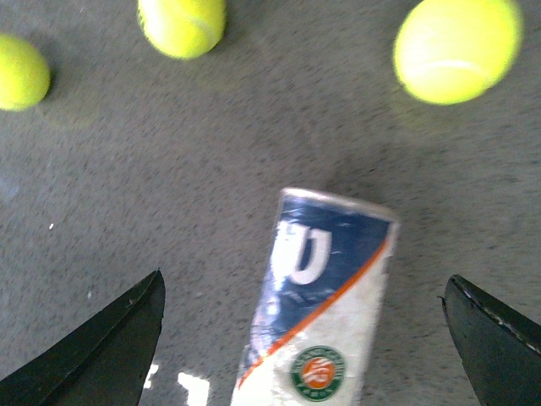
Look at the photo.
Keeping the can seen at <307, 353> visible while masking the ball seen at <455, 46>, from which side of the image should a card slide in: right or left?
Answer: right
Would turning the camera left reduce the error in centring the ball seen at <455, 46>?
Answer: no
In top-left-origin pixel coordinates, would checking whether the y of the can seen at <307, 353> is below the y of the ball seen at <455, 46> numerically return true?
Answer: no
